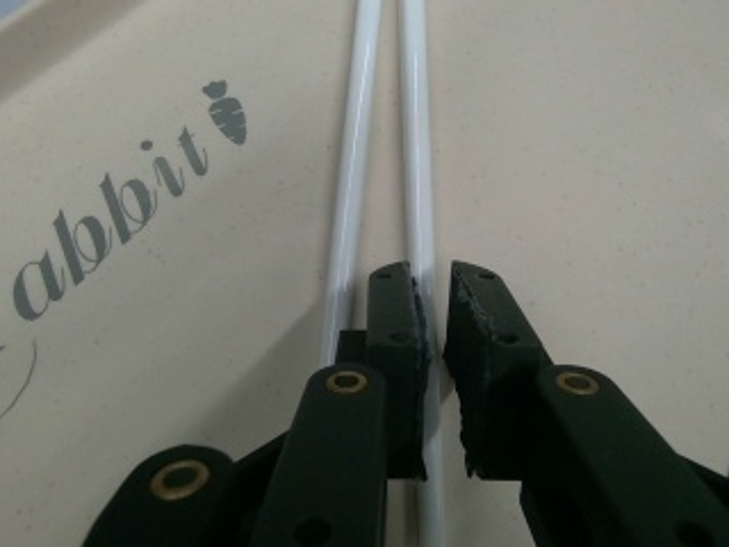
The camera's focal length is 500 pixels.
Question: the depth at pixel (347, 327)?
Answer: 117 mm

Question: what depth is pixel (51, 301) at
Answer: 117 mm

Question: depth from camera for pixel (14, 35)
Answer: 128 mm

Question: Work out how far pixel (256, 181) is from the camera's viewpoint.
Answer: 128 mm

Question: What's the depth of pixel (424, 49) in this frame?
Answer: 142 mm

